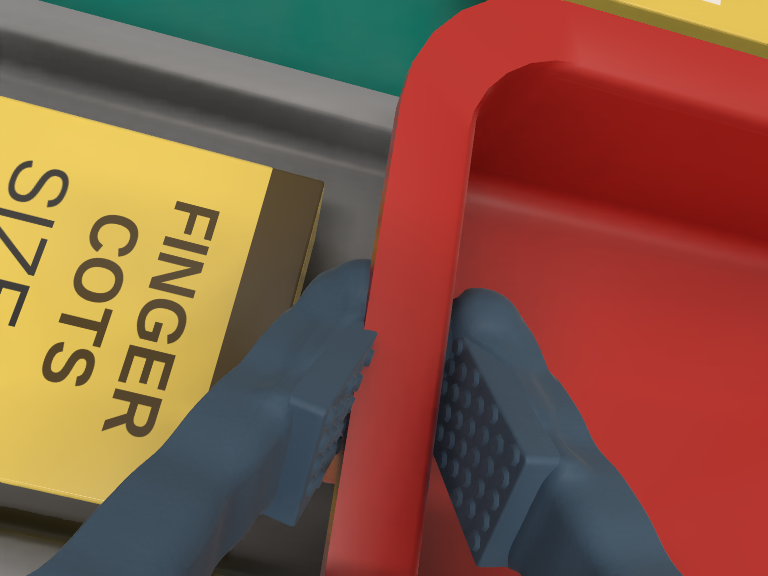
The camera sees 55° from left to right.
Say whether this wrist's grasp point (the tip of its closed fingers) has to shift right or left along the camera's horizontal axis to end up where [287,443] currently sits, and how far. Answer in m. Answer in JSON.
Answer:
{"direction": "left", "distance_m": 0.017}

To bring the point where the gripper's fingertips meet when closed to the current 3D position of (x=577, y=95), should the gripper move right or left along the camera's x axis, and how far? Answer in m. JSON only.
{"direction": "right", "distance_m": 0.033}

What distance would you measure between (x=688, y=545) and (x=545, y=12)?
12.6cm

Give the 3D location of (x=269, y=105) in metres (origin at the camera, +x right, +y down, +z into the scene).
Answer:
(-0.039, -0.062, 0.251)

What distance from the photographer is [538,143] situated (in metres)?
0.162

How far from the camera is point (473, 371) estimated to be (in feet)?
0.371

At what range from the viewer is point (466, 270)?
17.9 cm

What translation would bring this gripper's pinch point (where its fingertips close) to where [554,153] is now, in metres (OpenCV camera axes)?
(0.034, -0.040, 0.030)

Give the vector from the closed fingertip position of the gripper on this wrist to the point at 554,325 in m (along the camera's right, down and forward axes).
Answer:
(0.037, 0.000, 0.045)

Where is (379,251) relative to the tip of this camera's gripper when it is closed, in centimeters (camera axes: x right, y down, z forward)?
(-0.5, -1.5, -1.8)

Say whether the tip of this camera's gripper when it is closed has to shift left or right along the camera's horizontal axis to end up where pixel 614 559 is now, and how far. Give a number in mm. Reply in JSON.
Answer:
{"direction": "right", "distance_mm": 23}

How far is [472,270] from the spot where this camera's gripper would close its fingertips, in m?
0.049

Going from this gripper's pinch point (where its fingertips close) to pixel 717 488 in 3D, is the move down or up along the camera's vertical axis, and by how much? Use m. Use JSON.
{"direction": "down", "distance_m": 0.040}

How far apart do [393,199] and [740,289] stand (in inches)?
4.73

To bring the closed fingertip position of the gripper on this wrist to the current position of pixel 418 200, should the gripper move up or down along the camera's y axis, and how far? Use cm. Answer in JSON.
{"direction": "up", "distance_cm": 2.4}

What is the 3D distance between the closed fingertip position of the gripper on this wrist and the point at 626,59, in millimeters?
66

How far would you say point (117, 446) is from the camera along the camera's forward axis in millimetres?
186

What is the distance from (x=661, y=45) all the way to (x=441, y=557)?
115 millimetres

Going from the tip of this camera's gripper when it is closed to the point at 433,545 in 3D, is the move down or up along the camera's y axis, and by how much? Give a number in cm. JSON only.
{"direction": "down", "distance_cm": 4.7}

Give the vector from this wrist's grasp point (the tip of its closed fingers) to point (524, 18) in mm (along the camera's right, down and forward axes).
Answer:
(21, -59, -2)
